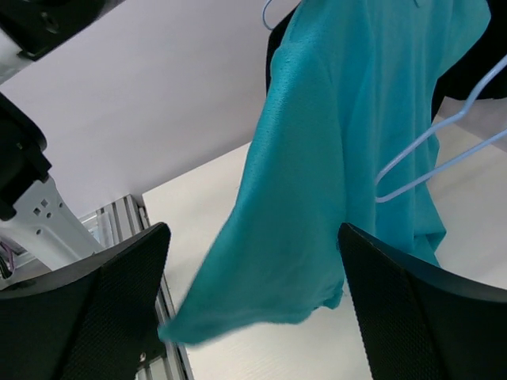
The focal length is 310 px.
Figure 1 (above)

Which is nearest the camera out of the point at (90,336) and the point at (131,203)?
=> point at (90,336)
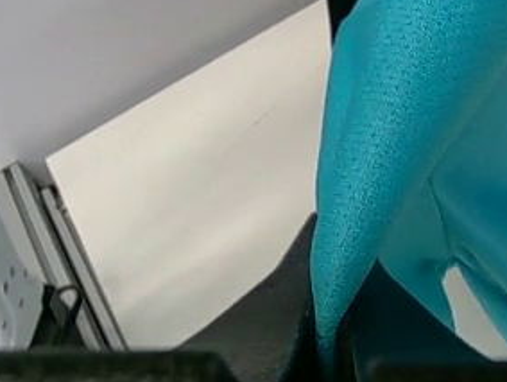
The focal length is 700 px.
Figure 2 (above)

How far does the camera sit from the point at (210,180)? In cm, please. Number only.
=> 70.8
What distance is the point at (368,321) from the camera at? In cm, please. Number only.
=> 9.0
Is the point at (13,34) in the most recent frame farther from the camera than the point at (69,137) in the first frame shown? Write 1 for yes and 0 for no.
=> 1
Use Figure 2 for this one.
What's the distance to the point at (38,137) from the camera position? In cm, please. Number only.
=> 80.1
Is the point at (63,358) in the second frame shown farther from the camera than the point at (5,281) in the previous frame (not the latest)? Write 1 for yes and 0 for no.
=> 0
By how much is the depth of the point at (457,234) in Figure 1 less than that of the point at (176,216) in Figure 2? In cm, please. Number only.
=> 17.5
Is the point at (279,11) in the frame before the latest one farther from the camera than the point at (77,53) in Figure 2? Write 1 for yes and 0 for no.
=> 0
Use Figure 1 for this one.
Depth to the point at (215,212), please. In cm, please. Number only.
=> 66.7
